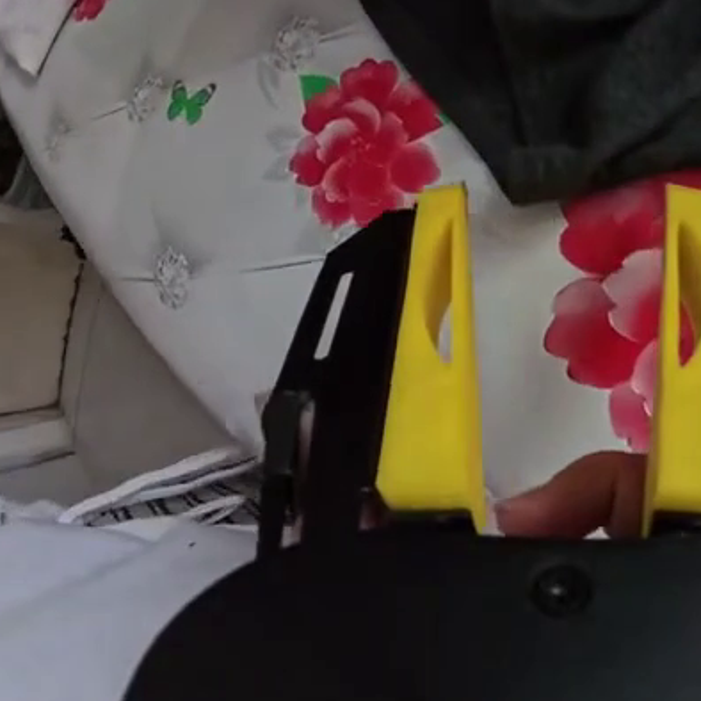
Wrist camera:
[request] depth check: the spot at pixel (171, 40) vs the spot at pixel (555, 435), which is farther
[reply] I think the spot at pixel (171, 40).
[request] Which has the lower depth value, the spot at pixel (271, 107) or the spot at pixel (598, 406)?
[reply] Closer: the spot at pixel (598, 406)
[request] Find the distance between the spot at pixel (271, 107) and the spot at pixel (598, 406). In mm, please.
[reply] My estimate is 193 mm.
